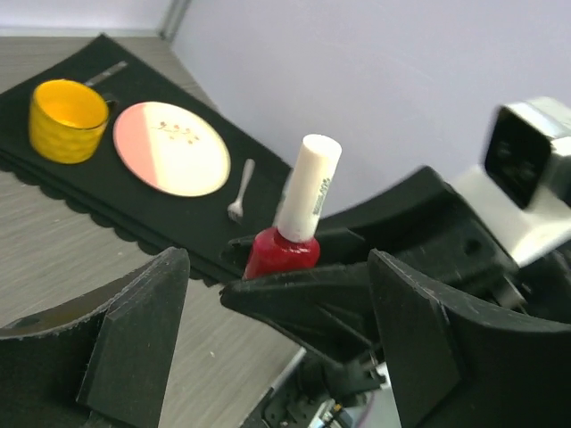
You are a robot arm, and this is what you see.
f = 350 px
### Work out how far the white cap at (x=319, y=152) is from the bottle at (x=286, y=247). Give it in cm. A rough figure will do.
Just about 5 centimetres.

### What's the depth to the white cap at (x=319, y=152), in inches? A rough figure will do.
Depth: 5 inches.

